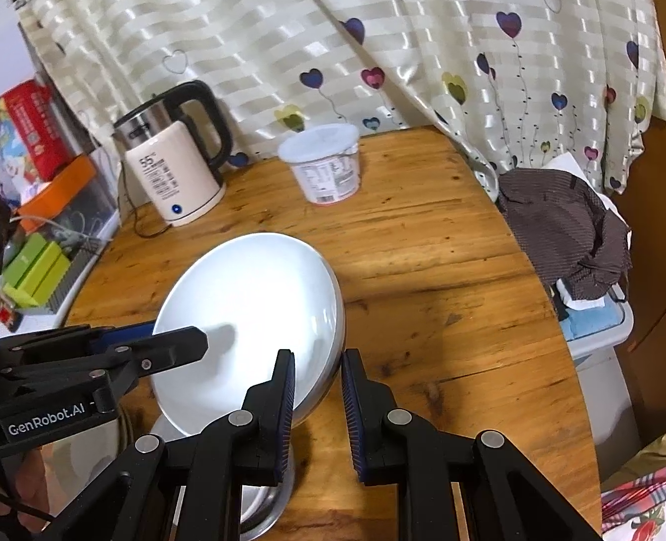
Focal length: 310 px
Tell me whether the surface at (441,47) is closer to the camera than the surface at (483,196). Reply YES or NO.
NO
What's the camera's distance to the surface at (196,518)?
~4.1 cm
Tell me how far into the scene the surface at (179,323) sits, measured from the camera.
~16.1 cm
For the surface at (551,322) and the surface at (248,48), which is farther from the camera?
the surface at (248,48)
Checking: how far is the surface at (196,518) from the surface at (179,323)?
~13.7 cm
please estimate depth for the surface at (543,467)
~15.4 cm
